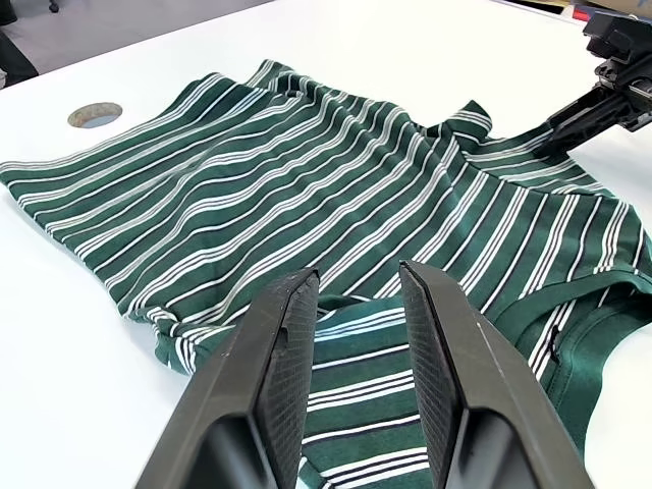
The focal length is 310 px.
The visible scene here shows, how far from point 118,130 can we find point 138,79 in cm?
11.0

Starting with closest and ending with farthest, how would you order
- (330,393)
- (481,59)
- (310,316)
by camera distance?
1. (310,316)
2. (330,393)
3. (481,59)

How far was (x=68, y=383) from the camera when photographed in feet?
0.557

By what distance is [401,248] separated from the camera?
23.6 centimetres

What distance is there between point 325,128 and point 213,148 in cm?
11.7

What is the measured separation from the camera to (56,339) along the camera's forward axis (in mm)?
184

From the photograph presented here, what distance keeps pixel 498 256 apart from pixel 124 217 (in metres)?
0.289

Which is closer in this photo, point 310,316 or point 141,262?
point 310,316

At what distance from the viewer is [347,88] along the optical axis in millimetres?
402

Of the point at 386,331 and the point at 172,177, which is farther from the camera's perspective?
the point at 172,177

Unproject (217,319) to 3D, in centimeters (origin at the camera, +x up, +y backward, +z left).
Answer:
(-3.6, -19.4, 7.5)

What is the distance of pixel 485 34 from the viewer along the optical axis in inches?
19.71

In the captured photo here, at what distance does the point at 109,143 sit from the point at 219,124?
105 mm

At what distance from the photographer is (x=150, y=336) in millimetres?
188

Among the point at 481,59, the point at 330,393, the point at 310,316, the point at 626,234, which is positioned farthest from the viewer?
the point at 481,59

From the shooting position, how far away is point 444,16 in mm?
537

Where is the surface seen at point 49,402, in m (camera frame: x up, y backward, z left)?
(-0.075, -0.163, 0.153)

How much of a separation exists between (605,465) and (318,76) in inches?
18.46

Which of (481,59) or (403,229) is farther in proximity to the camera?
(481,59)

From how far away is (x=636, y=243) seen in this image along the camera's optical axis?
0.743 feet

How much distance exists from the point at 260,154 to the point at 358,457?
265mm

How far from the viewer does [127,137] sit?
1.007 ft

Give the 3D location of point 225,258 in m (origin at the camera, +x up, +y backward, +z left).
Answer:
(0.003, -0.221, 0.080)
